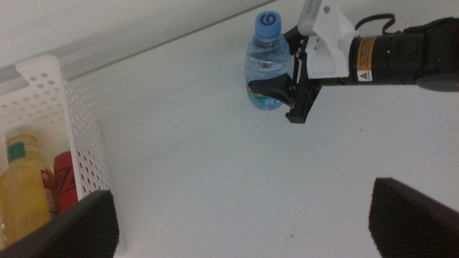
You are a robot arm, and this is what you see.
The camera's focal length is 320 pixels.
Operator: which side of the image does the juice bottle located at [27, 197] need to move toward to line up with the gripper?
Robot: Right
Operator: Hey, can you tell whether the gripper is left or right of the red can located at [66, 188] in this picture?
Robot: Right
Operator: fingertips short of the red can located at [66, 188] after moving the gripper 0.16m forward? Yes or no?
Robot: Yes
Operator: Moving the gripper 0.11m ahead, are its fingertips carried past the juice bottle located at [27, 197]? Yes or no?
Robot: No
